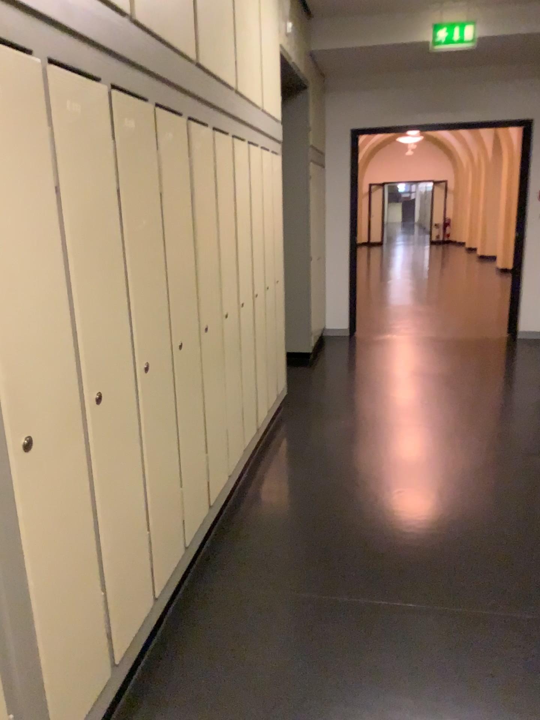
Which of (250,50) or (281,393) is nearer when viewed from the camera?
(250,50)

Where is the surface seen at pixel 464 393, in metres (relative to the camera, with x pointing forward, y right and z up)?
(4.45, 1.46, -0.31)

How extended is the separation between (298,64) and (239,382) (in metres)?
3.26

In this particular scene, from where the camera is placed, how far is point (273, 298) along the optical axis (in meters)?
3.74

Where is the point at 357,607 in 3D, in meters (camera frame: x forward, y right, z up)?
(2.17, 0.32, -0.93)

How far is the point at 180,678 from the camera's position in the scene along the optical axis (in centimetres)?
185

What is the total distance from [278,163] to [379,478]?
6.59 ft

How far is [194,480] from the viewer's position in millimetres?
2340

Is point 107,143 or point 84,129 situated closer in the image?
point 84,129

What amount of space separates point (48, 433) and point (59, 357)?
0.17 metres

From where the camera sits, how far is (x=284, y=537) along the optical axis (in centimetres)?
266

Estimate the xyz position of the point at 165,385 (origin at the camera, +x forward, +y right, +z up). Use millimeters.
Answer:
(1980, -343, -111)

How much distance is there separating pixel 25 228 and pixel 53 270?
5.0 inches

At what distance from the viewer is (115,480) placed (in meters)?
1.65

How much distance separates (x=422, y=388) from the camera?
4598 millimetres

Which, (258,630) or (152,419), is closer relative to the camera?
(152,419)

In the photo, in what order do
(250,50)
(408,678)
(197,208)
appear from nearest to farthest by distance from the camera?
(408,678) → (197,208) → (250,50)

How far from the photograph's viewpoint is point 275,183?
3.65 meters

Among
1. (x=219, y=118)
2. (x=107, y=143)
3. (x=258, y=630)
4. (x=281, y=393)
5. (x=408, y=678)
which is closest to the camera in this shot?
(x=107, y=143)

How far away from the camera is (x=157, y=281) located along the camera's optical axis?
75.5 inches

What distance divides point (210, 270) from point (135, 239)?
711 mm

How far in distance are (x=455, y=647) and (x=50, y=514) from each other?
1.42 meters

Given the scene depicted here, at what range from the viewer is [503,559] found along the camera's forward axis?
96.1 inches
